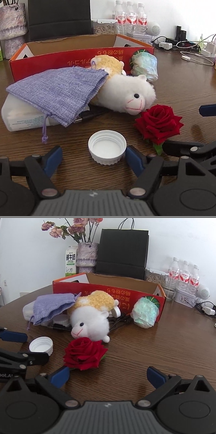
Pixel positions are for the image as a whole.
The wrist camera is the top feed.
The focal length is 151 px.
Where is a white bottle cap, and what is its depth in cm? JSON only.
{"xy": [107, 147], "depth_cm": 15.7}
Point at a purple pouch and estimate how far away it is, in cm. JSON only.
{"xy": [59, 91], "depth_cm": 18.5}
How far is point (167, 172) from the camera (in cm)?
9.0
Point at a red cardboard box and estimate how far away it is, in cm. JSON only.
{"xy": [75, 61], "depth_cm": 29.4}
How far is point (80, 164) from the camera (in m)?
0.159
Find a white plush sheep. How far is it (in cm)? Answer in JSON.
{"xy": [127, 95], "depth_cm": 19.5}
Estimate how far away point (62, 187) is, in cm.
13.5
